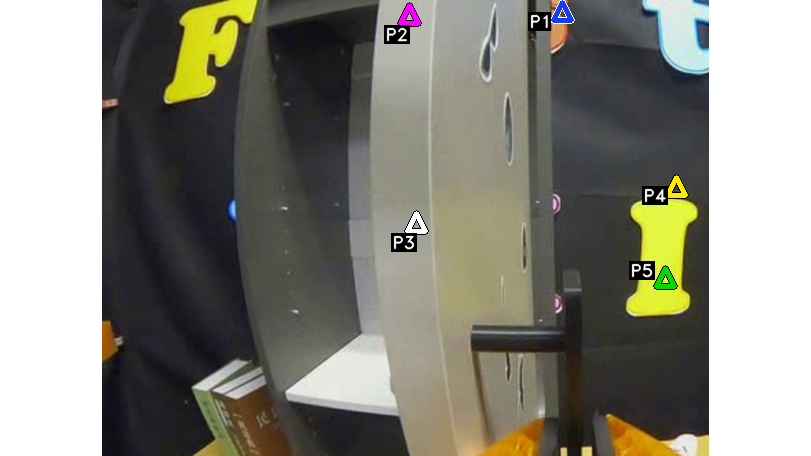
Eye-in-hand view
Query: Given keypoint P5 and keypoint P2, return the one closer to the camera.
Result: Keypoint P2.
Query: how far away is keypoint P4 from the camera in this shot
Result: ~0.847 meters.
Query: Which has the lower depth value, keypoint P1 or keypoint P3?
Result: Keypoint P3.
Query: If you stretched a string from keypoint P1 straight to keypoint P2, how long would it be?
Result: ~0.947 meters.
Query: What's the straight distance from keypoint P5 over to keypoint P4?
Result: ~0.248 meters.
